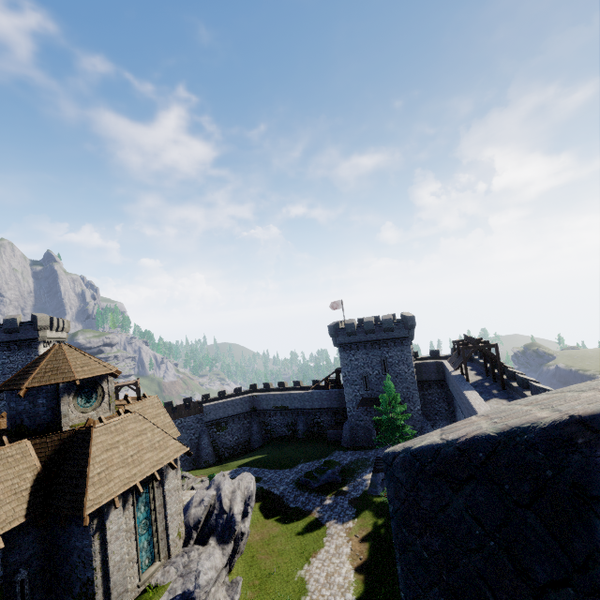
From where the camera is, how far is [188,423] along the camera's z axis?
47062 mm

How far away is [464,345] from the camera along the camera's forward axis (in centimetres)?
3120

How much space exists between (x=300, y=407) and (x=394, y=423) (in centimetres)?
1942

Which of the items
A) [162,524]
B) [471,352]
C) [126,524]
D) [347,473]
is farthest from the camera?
[347,473]

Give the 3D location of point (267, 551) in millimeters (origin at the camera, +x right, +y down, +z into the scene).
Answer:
(-2515, 19574, 23328)

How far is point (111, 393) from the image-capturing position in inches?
801

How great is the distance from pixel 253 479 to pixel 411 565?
2609 centimetres

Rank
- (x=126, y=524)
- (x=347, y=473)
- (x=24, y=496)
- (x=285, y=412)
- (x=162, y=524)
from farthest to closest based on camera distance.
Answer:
(x=285, y=412) → (x=347, y=473) → (x=162, y=524) → (x=126, y=524) → (x=24, y=496)

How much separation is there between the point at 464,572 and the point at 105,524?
1991cm

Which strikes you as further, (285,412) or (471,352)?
(285,412)

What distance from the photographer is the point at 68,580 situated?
1492 centimetres

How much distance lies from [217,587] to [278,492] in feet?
43.5

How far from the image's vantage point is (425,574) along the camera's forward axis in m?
1.59

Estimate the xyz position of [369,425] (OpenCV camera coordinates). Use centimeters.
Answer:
(968, 1734, 4156)

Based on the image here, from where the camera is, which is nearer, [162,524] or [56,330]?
[162,524]

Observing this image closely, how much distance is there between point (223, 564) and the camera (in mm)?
18734

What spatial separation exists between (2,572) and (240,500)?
12.5 metres

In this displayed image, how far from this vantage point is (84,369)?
1894 centimetres

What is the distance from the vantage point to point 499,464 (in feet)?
3.89

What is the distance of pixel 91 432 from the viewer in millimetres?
16641

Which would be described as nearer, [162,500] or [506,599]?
[506,599]

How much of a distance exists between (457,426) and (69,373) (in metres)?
22.3

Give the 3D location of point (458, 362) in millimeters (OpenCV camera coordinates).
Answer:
(15692, 6156, 29625)
